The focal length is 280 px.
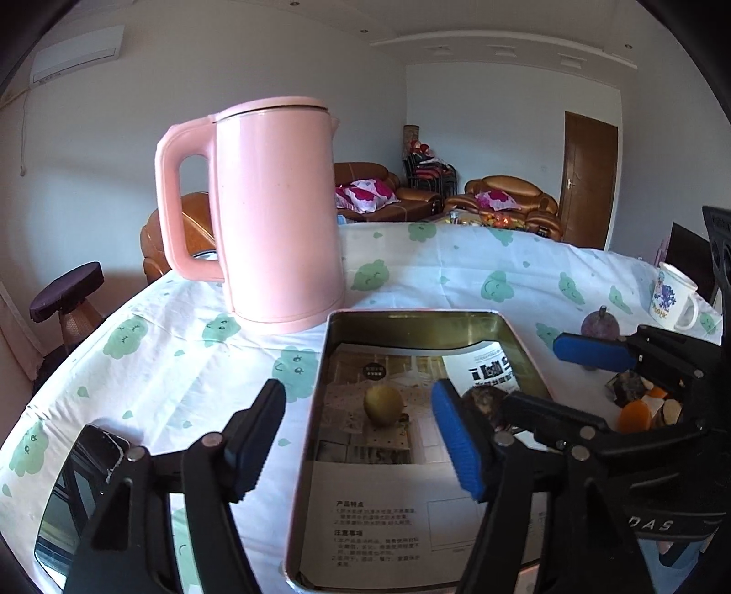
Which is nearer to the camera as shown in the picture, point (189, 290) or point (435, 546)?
point (435, 546)

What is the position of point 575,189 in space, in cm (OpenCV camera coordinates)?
(318.4, -179.8, 286.2)

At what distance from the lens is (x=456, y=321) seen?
0.228 m

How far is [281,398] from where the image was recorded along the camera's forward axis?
0.107 meters

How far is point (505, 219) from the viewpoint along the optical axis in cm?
187.6

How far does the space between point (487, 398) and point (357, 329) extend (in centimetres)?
12.2

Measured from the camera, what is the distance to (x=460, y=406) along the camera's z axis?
3.62 inches

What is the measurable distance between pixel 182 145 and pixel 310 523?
303 mm

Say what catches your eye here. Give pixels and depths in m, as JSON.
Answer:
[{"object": "tin", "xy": [411, 322], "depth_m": 0.234}, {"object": "yellow fruit", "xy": [383, 405], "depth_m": 0.171}]

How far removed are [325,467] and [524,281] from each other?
0.367 meters

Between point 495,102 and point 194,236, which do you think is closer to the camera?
point 194,236

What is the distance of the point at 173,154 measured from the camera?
0.592 ft

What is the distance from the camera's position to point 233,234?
23.5 centimetres

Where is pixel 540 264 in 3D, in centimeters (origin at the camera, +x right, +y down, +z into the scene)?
(29.2, -7.7, 37.3)

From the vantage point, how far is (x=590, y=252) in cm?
37.9

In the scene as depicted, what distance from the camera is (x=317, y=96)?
2.452 metres

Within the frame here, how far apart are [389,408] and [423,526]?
0.079 meters

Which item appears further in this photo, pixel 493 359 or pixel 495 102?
pixel 495 102
